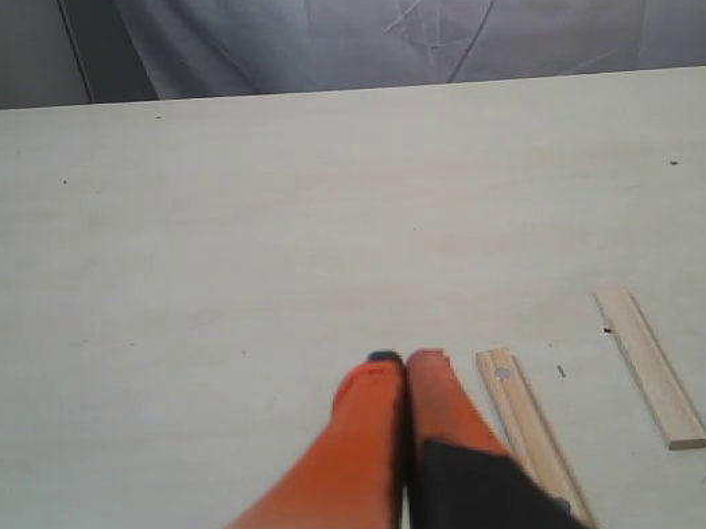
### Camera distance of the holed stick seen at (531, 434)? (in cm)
31.5 centimetres

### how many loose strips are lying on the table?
There are two.

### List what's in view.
Pale tabletop, thin wooden strips, orange and black gripper, and grey sheeting at the back.

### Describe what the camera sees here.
An orange and black gripper reaches over a pale, mostly empty tabletop with a couple of thin wooden strips on the right and grey sheeting behind.

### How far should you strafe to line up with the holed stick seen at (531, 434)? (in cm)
6.0 centimetres right

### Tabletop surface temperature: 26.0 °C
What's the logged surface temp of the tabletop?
The tabletop is at 26.0 °C.

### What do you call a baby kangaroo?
A joey

